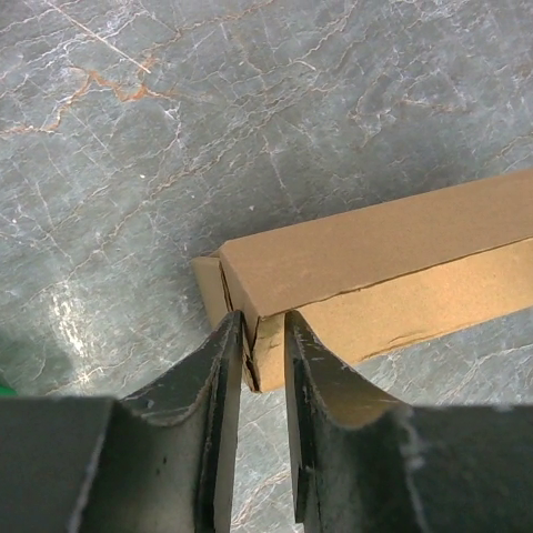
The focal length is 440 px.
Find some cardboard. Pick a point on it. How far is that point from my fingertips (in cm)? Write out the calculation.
Where the fingertips would meet: pixel (262, 324), depth: about 14.9 cm
Cardboard: pixel (401, 272), depth: about 14.8 cm
Ahead = object depth - fingertip depth = 14.8 - 14.9 = -0.1 cm
Right of the fingertips: about 4.7 cm
Down from the fingertips: about -1.8 cm
Straight-line distance = sqrt(ahead^2 + right^2 + down^2) = sqrt((-0.1)^2 + 4.7^2 + (-1.8)^2) = 5.0 cm
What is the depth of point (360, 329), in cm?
16.8
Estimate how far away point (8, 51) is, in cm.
22.0
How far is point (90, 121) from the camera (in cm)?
23.0
